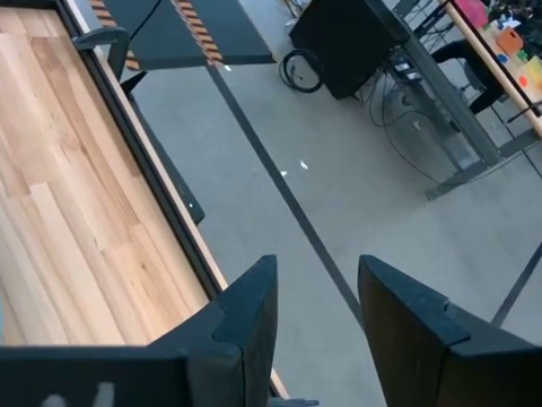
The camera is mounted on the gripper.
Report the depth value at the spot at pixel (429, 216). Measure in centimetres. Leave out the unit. 255.6
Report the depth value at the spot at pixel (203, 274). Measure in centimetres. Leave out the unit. 58.4
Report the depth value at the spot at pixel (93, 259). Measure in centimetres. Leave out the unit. 52.1
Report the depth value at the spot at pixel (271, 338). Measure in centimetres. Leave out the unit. 8.9
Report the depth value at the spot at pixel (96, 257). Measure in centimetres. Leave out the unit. 52.6
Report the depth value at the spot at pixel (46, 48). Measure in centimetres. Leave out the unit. 64.0
